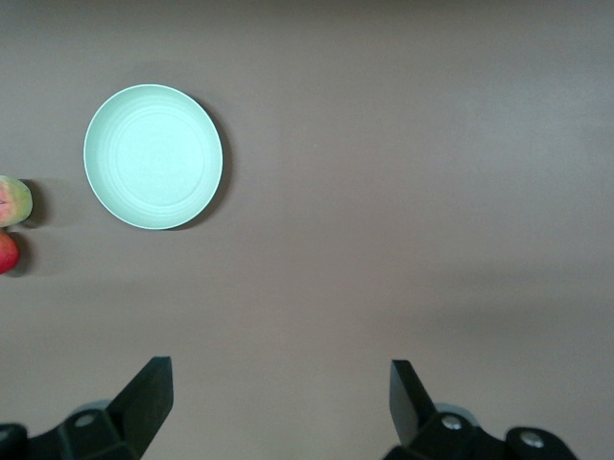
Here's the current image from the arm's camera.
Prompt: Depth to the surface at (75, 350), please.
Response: I'd say 0.659 m.

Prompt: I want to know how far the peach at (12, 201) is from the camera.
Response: Around 0.579 m.

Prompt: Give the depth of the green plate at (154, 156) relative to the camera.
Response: 0.605 m from the camera.

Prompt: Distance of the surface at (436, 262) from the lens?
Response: Looks like 0.599 m.

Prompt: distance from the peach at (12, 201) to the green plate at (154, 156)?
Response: About 0.229 m, straight-line.

